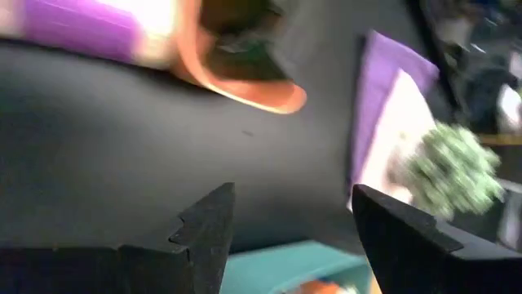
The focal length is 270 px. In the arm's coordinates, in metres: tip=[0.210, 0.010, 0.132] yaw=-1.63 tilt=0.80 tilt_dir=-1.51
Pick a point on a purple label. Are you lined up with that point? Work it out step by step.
Purple label: pixel (80, 25)
Spot straight below the gripper: (148, 142)
Offset right in the image ≈ -0.040 m
Offset up in the image ≈ 0.075 m
Image right, in the arm's axes = (cos(yaw), sin(yaw)) = (cos(-1.63), sin(-1.63)) = (-0.059, -0.998)
Image up, in the arm's axes = (-sin(yaw), cos(yaw)) = (0.998, -0.059)
Move = offset right × image right + offset up × image up = -0.040 × (-0.059, -0.998) + 0.075 × (0.998, -0.059) = (0.077, 0.035) m
Goal = tip + move = (0.210, 0.010) + (0.077, 0.035) = (0.287, 0.045) m
Length of the move = √(0.077² + 0.035²) = 0.085 m
Lined up (within 0.02 m)? 0.085 ≥ 0.02, so no
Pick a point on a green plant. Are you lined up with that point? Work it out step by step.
Green plant: pixel (452, 184)
Spot straight below the gripper: (148, 142)
Offset right in the image ≈ 0.356 m
Offset up in the image ≈ -0.097 m
Image right, in the arm's axes = (cos(yaw), sin(yaw)) = (cos(-1.63), sin(-1.63)) = (-0.059, -0.998)
Image up, in the arm's axes = (-sin(yaw), cos(yaw)) = (0.998, -0.059)
Move = offset right × image right + offset up × image up = 0.356 × (-0.059, -0.998) + (-0.097) × (0.998, -0.059) = (-0.118, -0.350) m
Goal = tip + move = (0.210, 0.010) + (-0.118, -0.350) = (0.092, -0.340) m
Length of the move = √((-0.118)² + (-0.350)²) = 0.369 m
Lined up (within 0.02 m)? 0.369 ≥ 0.02, so no
